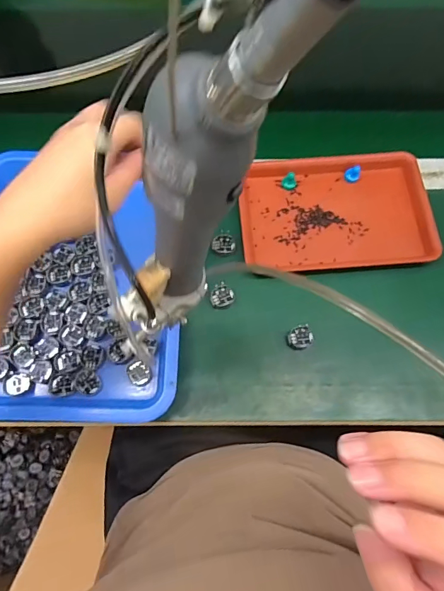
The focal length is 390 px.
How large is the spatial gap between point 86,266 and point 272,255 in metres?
0.23

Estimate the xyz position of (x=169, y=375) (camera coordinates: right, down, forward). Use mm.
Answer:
(-56, 84, 417)

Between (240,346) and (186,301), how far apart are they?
20.0 centimetres

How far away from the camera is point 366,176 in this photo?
52.2 cm

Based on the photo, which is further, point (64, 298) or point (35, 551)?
point (35, 551)

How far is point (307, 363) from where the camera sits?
448mm

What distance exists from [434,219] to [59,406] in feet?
1.60

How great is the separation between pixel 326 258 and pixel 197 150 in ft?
1.26

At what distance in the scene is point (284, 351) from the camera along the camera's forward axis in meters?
0.45

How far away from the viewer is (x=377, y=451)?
7.78 inches

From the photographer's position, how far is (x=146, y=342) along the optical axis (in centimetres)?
44.3

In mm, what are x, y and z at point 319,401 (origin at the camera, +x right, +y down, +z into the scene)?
(108, 118, 438)

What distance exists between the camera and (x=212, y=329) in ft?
1.50

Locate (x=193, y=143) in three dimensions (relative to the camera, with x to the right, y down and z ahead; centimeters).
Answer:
(-0.9, -4.9, 12.8)

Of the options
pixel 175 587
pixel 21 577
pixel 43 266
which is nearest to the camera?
pixel 175 587

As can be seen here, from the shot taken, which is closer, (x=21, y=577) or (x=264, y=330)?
(x=264, y=330)

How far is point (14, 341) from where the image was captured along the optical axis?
0.44 m

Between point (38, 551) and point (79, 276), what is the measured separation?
65.0 cm

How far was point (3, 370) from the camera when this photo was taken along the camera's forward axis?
43.3cm

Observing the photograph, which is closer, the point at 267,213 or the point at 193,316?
the point at 193,316

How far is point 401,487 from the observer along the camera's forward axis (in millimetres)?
180

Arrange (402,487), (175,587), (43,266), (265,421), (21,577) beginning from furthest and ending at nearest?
(21,577) → (43,266) → (265,421) → (175,587) → (402,487)

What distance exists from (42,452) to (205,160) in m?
1.07
